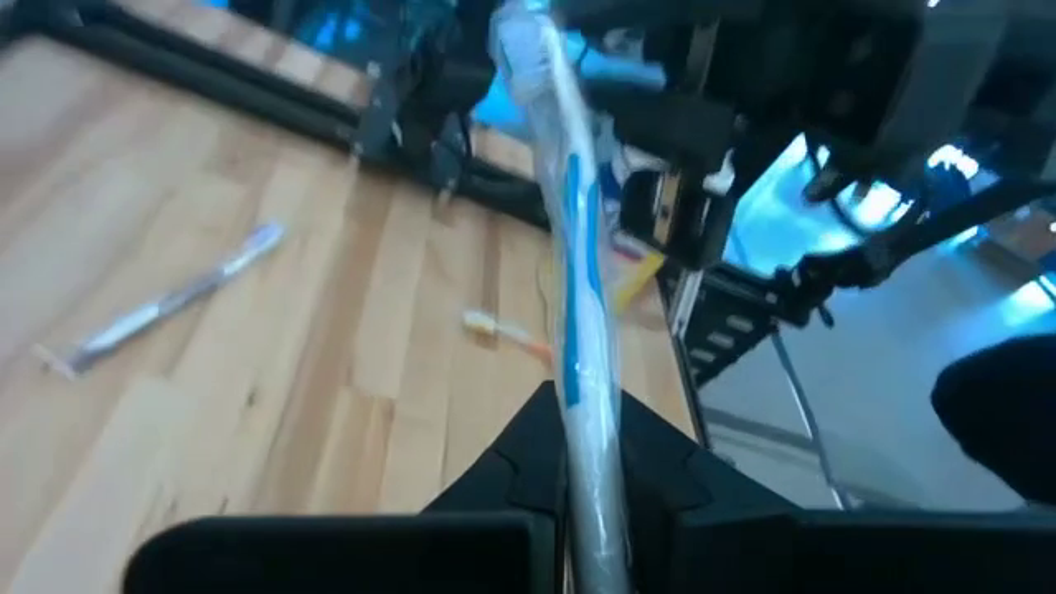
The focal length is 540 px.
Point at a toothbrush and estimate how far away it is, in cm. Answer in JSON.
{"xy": [71, 363], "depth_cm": 34.0}
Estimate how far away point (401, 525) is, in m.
0.035
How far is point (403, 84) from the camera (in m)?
0.560
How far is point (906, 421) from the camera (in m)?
2.628
